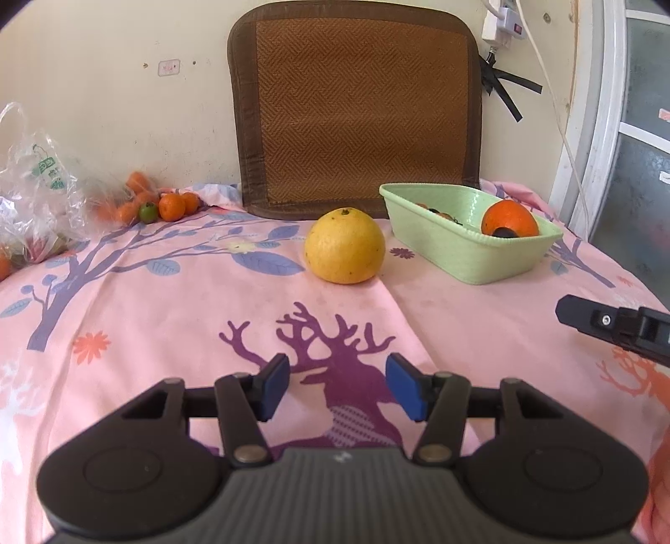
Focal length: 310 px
1. which way does the yellow fruit at (345, 248) need to move to get to the basket at (478, 259)? left or right?
Right
2. For grasp planning: is the width of the yellow fruit at (345, 248) more than 40 mm? (Y/N)
Y
3. the move from the pink floral cloth at (199, 299) to the green fruit at (147, 214) in camera left/right, up/down, forward/back? Give it in mm.
147 mm left, 105 mm up and 125 mm forward
